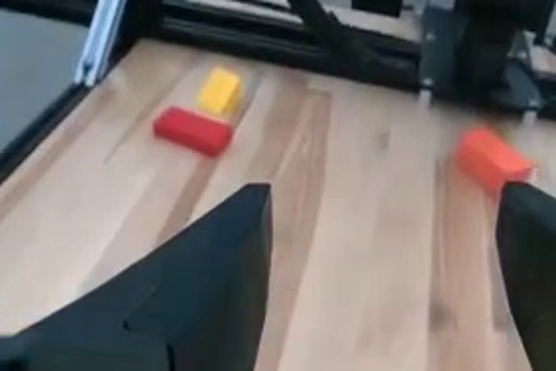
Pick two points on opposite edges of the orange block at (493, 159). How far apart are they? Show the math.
True size ≈ 4.4 cm
Opposite edges: (474, 181), (508, 143)
Apparent size = √((508 - 474)² + (181 - 143)²) = 51 px
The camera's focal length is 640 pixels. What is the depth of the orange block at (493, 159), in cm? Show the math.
Depth = focal length · true size / apparent size = 640 · 4.4 / 51 = 55.2 cm
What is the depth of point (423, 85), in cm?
64.0
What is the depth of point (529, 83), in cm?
65.6
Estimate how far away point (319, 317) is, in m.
0.405
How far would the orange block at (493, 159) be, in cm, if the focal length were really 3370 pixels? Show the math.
Depth = focal length · true size / apparent size = 3370 · 4.4 / 51 = 290.7 cm
